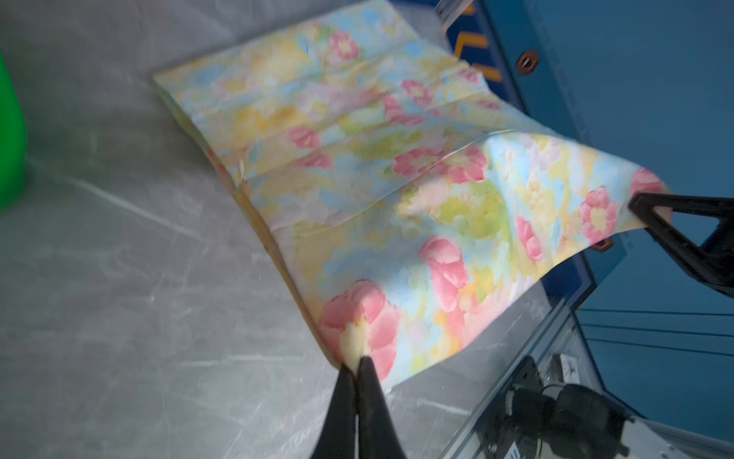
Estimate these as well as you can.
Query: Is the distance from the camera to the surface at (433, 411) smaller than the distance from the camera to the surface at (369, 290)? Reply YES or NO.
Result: NO.
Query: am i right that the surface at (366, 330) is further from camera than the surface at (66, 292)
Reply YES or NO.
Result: NO.
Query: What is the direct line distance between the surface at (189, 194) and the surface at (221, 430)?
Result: 9.1 inches.
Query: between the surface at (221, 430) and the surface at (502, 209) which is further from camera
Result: The surface at (221, 430).
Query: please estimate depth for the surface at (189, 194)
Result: 11.1 inches.
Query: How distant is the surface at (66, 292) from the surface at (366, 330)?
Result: 11.2 inches.
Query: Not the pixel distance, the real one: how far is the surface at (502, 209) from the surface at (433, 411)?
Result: 13.6 inches.
